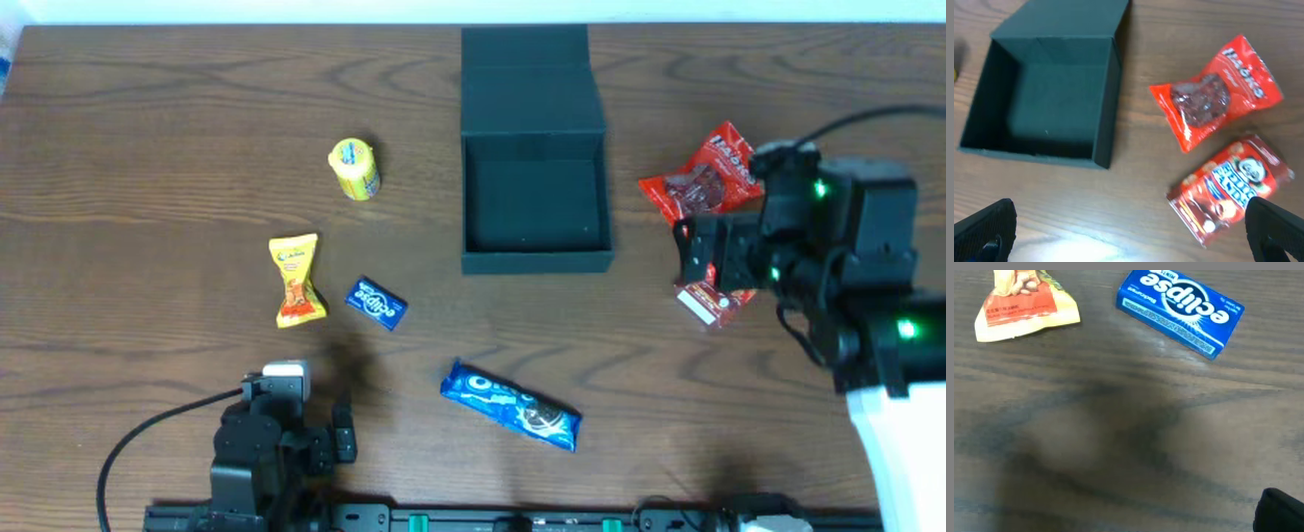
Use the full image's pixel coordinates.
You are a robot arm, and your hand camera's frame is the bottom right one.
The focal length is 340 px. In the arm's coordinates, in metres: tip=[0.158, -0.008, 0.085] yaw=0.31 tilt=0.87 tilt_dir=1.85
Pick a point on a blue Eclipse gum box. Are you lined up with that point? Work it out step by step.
Blue Eclipse gum box: pixel (1180, 306)
Going straight down, the gripper lands at: (1086, 518)
Error right in the picture ≈ 0.056 m
Error up in the picture ≈ 0.126 m
Picture right, in the arm's axes = (cos(yaw), sin(yaw)) = (cos(0.31), sin(0.31)) = (0.952, 0.305)
Picture up, in the arm's axes = (-sin(yaw), cos(yaw)) = (-0.305, 0.952)
Move = error right · picture right + error up · picture up = 0.056 · (0.952, 0.305) + 0.126 · (-0.305, 0.952) = (0.015, 0.137) m
New position = tip + move = (0.158, -0.008) + (0.015, 0.137) = (0.173, 0.129) m
Length of the move = √(0.015² + 0.137²) = 0.138 m
Lined up (within 0.02 m)? 0.138 ≥ 0.02, so no
